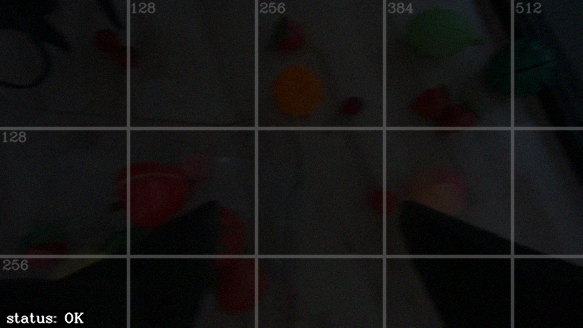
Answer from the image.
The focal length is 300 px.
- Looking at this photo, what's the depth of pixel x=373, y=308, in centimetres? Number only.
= 29.3
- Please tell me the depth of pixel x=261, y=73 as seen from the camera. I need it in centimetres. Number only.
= 33.5
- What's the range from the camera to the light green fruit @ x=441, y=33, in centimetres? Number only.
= 31.3
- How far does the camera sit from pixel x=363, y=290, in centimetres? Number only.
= 29.6
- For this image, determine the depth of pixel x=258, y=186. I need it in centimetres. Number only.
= 31.0
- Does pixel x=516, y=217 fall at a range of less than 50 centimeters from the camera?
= yes
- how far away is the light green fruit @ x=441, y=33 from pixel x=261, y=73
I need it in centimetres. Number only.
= 19.7
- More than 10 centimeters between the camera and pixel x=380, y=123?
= yes
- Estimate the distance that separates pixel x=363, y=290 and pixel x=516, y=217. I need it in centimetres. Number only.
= 19.0
